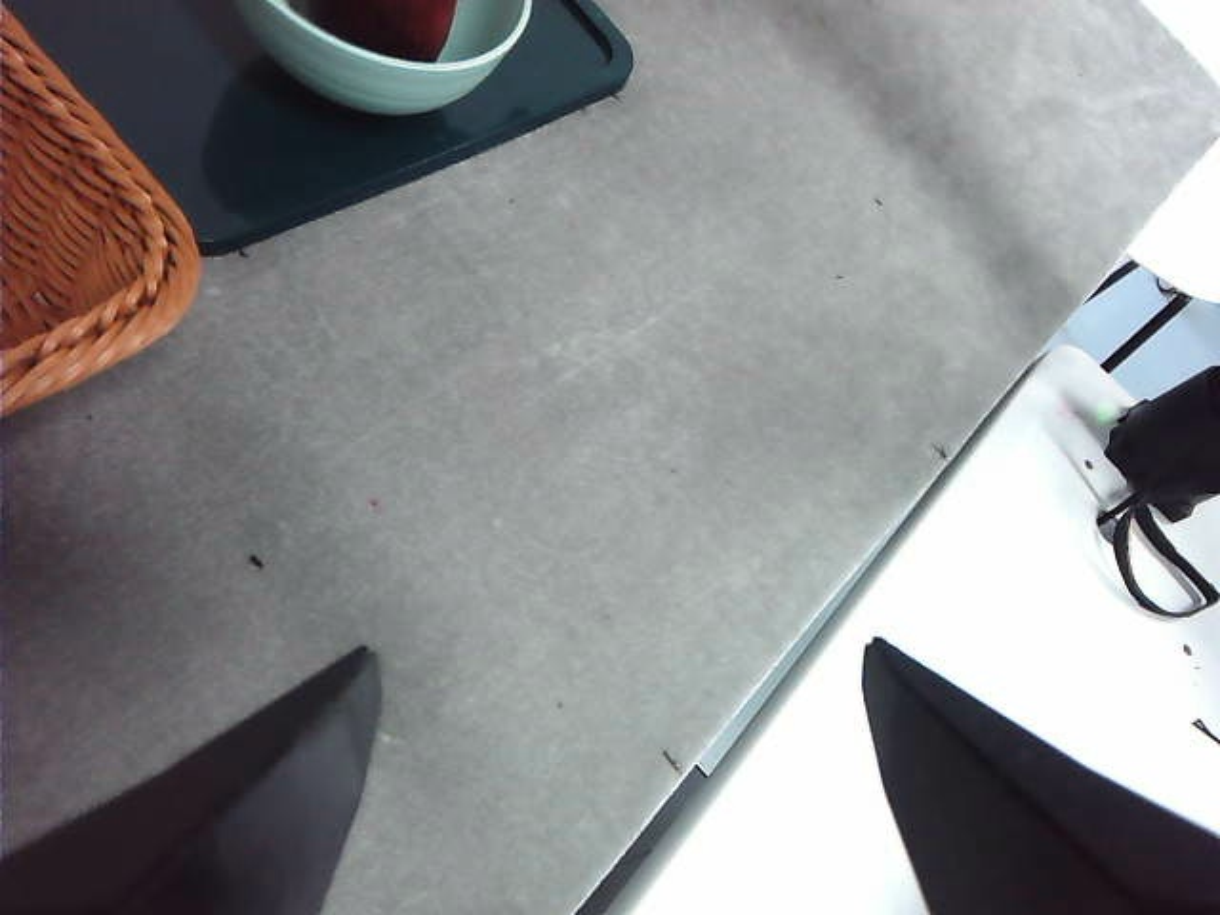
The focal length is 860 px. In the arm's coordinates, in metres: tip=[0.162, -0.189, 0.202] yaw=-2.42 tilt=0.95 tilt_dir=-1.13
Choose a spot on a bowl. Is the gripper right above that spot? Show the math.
Bowl: pixel (357, 77)
Spot straight below the gripper: (424, 838)
Error right in the picture ~ -0.063 m
Error up in the picture ~ 0.247 m
Picture right, in the arm's axes = (cos(yaw), sin(yaw)) = (cos(-2.42), sin(-2.42)) = (-0.751, -0.661)
Picture up, in the arm's axes = (-sin(yaw), cos(yaw)) = (0.661, -0.751)
Move = error right * picture right + error up * picture up = -0.063 * (-0.751, -0.661) + 0.247 * (0.661, -0.751) = (0.211, -0.144) m
Target = tip + move = (0.162, -0.189) + (0.211, -0.144) = (0.373, -0.333) m
Distance to move = sqrt(0.211**2 + (-0.144)**2) = 0.255 m
Lined up (within 0.02 m)? 0.255 >= 0.02, so no
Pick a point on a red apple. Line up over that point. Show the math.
Red apple: pixel (408, 29)
Spot straight below the gripper: (424, 838)
Error right in the picture ~ -0.050 m
Error up in the picture ~ 0.287 m
Picture right, in the arm's axes = (cos(yaw), sin(yaw)) = (cos(-2.42), sin(-2.42)) = (-0.751, -0.661)
Picture up, in the arm's axes = (-sin(yaw), cos(yaw)) = (0.661, -0.751)
Move = error right * picture right + error up * picture up = -0.050 * (-0.751, -0.661) + 0.287 * (0.661, -0.751) = (0.227, -0.182) m
Target = tip + move = (0.162, -0.189) + (0.227, -0.182) = (0.389, -0.371) m
Distance to move = sqrt(0.227**2 + (-0.182)**2) = 0.291 m
Lined up already (within 0.02 m)? 0.291 >= 0.02, so no
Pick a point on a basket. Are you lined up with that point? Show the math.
Basket: pixel (100, 256)
Spot straight below the gripper: (424, 838)
Error right in the picture ~ -0.124 m
Error up in the picture ~ 0.152 m
Picture right, in the arm's axes = (cos(yaw), sin(yaw)) = (cos(-2.42), sin(-2.42)) = (-0.751, -0.661)
Picture up, in the arm's axes = (-sin(yaw), cos(yaw)) = (0.661, -0.751)
Move = error right * picture right + error up * picture up = -0.124 * (-0.751, -0.661) + 0.152 * (0.661, -0.751) = (0.194, -0.032) m
Target = tip + move = (0.162, -0.189) + (0.194, -0.032) = (0.356, -0.221) m
Distance to move = sqrt(0.194**2 + (-0.032)**2) = 0.197 m
Lined up (within 0.02 m)? 0.197 >= 0.02, so no
